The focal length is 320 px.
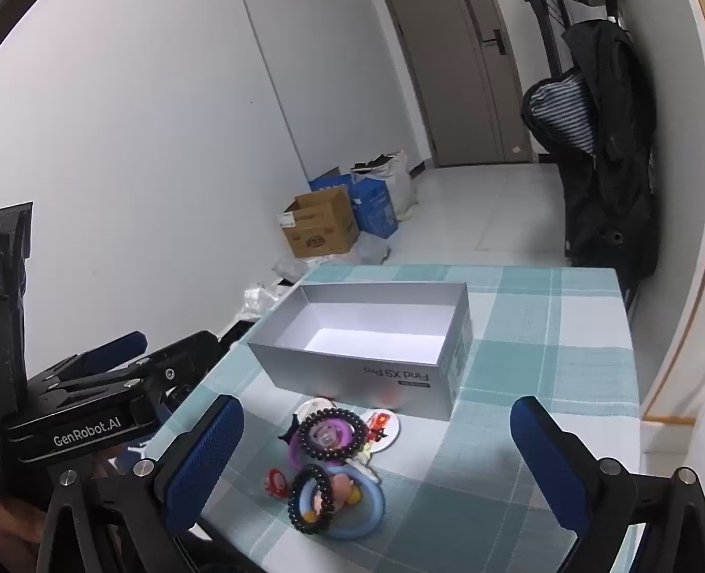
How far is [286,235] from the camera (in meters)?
1.294

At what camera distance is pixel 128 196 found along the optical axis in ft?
2.672

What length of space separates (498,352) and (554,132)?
35.4 centimetres

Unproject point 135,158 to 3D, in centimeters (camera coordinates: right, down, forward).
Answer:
(-72.1, -42.8, 81.2)

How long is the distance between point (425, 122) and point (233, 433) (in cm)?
267.5

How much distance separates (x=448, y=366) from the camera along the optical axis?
20.5 cm

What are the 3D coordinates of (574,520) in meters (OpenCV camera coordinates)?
(0.051, 0.055, 0.046)

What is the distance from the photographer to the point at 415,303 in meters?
0.289

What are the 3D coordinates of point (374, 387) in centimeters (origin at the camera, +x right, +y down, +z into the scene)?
(1.6, 7.5, 22.8)

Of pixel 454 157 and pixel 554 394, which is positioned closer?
pixel 554 394

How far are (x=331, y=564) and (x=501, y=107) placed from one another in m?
2.578

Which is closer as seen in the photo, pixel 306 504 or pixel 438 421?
pixel 306 504

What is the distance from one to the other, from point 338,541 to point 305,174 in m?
1.495

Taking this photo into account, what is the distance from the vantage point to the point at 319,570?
141 millimetres

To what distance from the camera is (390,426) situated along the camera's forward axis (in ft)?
0.725

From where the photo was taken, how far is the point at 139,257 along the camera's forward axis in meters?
0.876

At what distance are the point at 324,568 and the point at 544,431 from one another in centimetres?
17.1

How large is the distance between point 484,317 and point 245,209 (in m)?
1.119

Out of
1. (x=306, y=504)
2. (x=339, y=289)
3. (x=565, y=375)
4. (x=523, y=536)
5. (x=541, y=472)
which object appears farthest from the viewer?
(x=339, y=289)

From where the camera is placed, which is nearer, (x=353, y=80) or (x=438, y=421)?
(x=438, y=421)

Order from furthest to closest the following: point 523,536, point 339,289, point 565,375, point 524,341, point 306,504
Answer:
1. point 339,289
2. point 524,341
3. point 565,375
4. point 306,504
5. point 523,536

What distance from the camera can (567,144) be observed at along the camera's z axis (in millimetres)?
361

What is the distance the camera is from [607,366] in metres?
0.189
